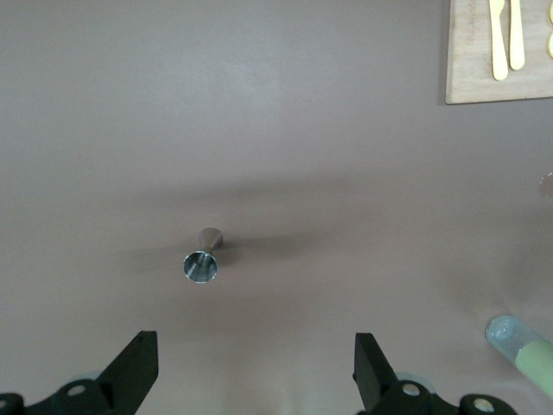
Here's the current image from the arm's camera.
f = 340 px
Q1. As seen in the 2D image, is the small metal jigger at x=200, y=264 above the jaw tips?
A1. yes

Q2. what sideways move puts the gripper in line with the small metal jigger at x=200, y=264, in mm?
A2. left: 98 millimeters

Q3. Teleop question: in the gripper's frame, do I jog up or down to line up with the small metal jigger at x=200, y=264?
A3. down

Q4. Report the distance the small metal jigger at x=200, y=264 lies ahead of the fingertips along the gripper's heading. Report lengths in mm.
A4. 294 millimeters

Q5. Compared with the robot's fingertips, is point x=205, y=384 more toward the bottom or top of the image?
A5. bottom

